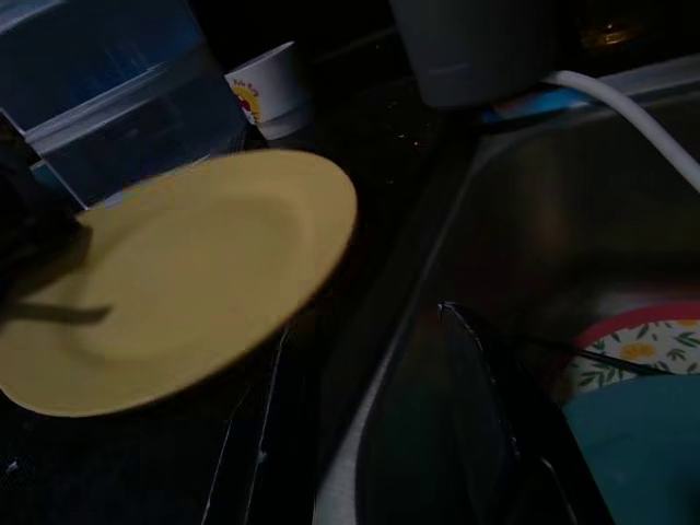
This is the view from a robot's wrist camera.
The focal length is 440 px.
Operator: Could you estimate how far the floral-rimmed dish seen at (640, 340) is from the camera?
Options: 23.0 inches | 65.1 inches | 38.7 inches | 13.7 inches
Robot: 13.7 inches
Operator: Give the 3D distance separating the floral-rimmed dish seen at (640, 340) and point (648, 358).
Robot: 0.7 inches
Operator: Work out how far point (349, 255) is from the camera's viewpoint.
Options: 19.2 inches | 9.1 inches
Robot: 9.1 inches
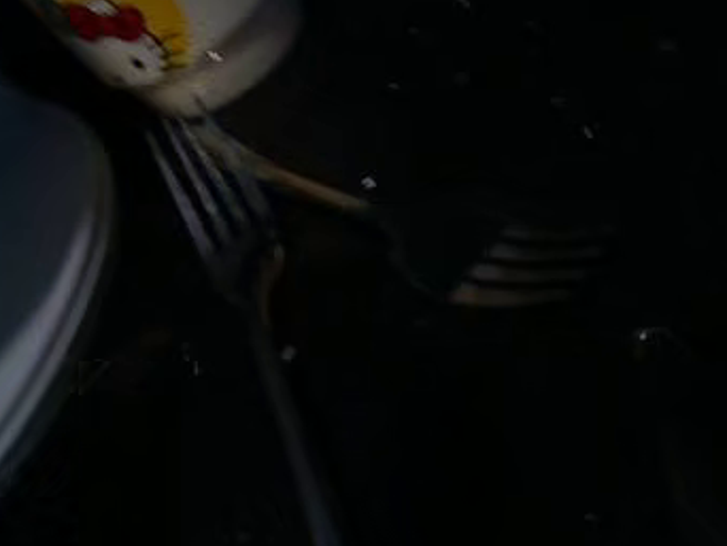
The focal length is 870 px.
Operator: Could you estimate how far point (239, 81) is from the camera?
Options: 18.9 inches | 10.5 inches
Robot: 10.5 inches
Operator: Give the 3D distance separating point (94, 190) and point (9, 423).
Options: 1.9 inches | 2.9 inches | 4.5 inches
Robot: 2.9 inches
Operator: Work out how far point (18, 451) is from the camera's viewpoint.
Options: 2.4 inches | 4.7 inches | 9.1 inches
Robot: 9.1 inches
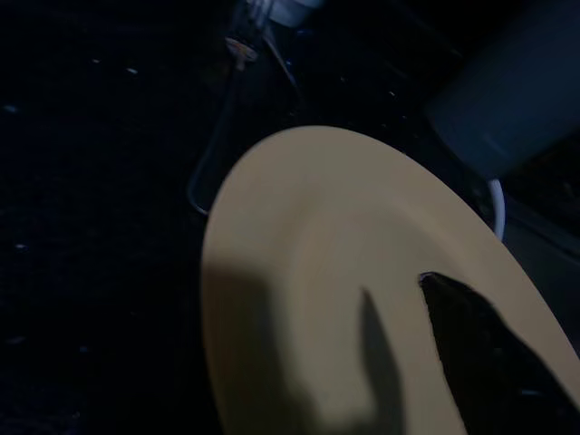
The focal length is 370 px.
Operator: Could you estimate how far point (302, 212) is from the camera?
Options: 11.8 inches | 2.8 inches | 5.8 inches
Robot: 5.8 inches
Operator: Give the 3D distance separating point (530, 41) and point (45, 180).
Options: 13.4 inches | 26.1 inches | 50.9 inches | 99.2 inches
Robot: 13.4 inches
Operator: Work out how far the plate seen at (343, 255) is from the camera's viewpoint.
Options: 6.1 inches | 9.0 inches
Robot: 6.1 inches
